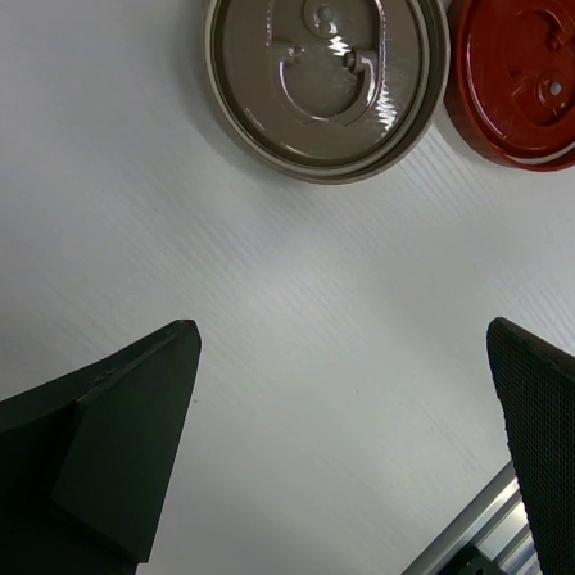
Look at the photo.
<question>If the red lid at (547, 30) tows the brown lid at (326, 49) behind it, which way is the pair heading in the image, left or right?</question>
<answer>Right</answer>
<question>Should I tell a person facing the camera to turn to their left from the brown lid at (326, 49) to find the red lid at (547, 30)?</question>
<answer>Yes</answer>
